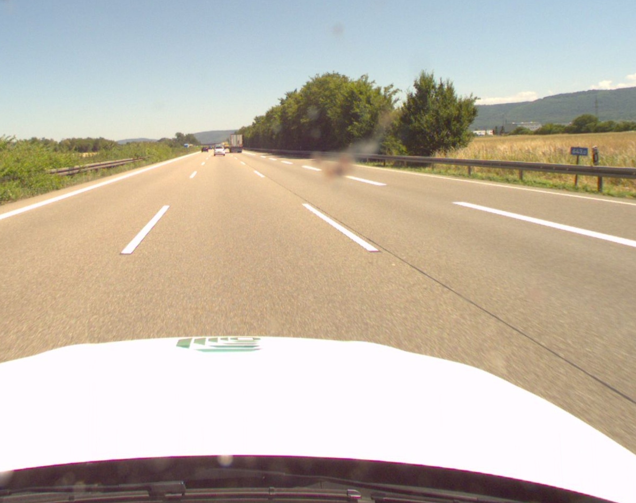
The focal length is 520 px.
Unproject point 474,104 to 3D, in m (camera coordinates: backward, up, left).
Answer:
(-35.34, 9.55, -10.00)

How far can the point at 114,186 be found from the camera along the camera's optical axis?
19.5m

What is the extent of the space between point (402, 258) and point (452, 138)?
27.2m

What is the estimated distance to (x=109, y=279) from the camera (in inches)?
229

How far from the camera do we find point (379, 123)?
43.9 meters

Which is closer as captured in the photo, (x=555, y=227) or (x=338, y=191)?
(x=555, y=227)

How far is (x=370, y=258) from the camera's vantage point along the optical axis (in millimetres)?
7330

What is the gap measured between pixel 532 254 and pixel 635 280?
1.39 meters

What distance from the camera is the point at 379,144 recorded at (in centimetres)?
4153

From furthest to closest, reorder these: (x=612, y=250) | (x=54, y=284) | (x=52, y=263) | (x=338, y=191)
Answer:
(x=338, y=191)
(x=612, y=250)
(x=52, y=263)
(x=54, y=284)

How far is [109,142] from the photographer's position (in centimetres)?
3510

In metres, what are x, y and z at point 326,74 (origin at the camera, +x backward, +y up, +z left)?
(-59.81, 20.37, -1.10)

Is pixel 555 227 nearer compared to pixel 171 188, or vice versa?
pixel 555 227

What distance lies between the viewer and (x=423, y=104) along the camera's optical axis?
111ft

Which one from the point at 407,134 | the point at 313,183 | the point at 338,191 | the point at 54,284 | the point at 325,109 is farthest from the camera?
the point at 325,109

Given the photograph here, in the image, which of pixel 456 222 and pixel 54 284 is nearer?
pixel 54 284

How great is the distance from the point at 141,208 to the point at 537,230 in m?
8.37

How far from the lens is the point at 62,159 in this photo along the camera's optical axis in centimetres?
2035

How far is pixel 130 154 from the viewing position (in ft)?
119

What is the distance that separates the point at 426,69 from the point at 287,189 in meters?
20.2

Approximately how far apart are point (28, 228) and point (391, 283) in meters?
6.94

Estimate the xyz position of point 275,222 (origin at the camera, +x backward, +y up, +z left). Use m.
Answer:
(-10.31, 0.56, 0.87)

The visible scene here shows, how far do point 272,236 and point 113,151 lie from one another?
29.1m
